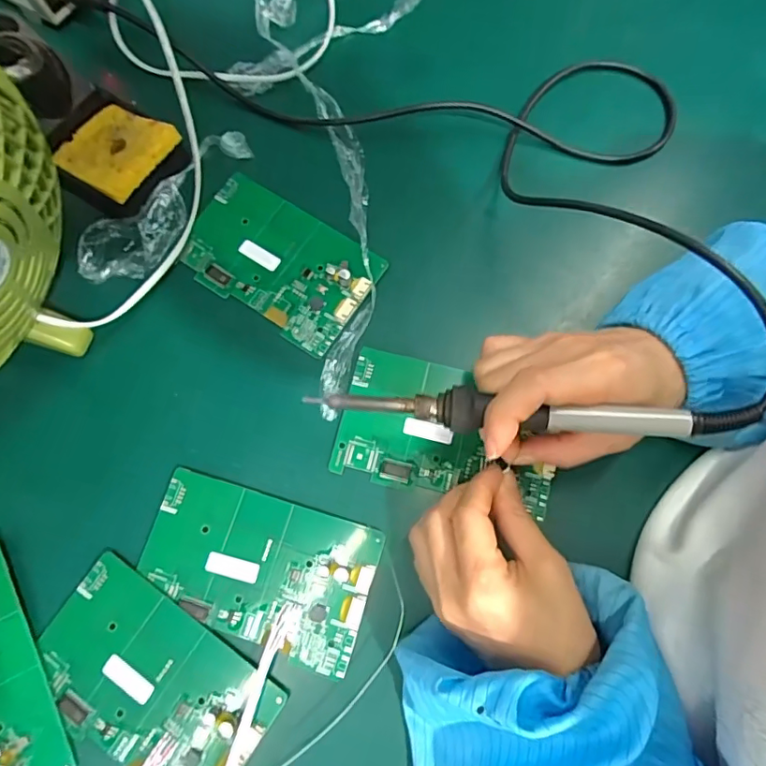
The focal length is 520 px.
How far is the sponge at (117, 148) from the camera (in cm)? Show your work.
Endpoints: (53, 160), (181, 137)
Physical span ≈ 8.8 cm
Span in pixels = √((181 - 53)² + (160 - 137)²) = 130 px
Distance from the camera = focal length × physical span / span in pixels = 520 × 8.8 / 130 = 35.2 cm
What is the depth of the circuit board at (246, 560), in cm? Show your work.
Endpoints: (149, 535), (365, 609)
Physical span ≈ 13.1 cm
Span in pixels = √((365 - 149)² + (609 - 535)²) = 228 px
Distance from the camera = focal length × physical span / span in pixels = 520 × 13.1 / 228 = 29.9 cm
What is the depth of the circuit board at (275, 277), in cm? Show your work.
Endpoints: (201, 213), (354, 312)
Physical span ≈ 12.4 cm
Span in pixels = √((354 - 201)² + (312 - 213)²) = 182 px
Distance from the camera = focal length × physical span / span in pixels = 520 × 12.4 / 182 = 35.4 cm
